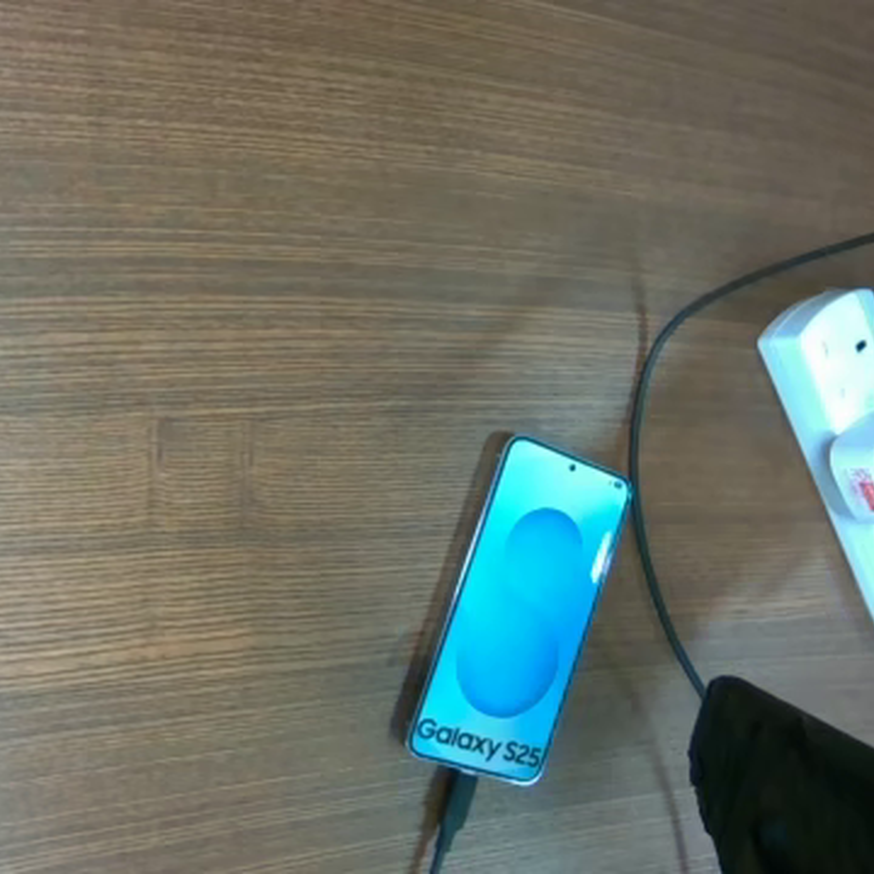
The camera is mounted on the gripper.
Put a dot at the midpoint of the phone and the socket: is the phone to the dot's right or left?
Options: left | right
left
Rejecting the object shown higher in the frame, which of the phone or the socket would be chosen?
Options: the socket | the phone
the phone
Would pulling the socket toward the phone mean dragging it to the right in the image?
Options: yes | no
no
